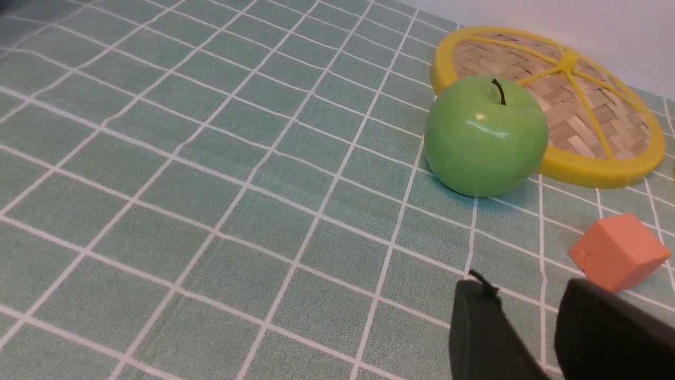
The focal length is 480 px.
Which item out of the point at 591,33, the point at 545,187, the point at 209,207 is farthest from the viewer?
the point at 591,33

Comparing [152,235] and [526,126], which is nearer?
[152,235]

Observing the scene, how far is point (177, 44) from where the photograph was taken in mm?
369

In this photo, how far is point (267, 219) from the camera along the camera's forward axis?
272 millimetres

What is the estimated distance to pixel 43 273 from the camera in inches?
8.57

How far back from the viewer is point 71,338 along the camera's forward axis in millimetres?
202

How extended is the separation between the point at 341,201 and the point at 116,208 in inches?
5.00

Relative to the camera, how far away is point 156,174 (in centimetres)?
27.4

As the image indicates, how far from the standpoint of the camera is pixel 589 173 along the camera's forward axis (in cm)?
36.9

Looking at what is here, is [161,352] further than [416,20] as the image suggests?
No

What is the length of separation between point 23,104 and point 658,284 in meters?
0.420

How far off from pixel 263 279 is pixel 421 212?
0.117 m

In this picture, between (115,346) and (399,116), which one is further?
(399,116)

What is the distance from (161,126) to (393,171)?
0.508 ft

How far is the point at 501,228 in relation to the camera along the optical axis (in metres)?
0.319

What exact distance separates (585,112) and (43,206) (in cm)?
39.5

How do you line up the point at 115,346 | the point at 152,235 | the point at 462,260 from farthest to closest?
1. the point at 462,260
2. the point at 152,235
3. the point at 115,346

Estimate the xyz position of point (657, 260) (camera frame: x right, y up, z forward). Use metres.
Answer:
(0.191, -0.039, 0.288)

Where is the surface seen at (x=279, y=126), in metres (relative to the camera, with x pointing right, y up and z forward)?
(-0.043, 0.049, 0.333)

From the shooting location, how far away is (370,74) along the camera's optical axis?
0.412 metres

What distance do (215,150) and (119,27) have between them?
0.487 ft

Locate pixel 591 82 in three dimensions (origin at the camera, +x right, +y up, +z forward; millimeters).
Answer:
(225, 102, 430)

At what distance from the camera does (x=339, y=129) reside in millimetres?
348
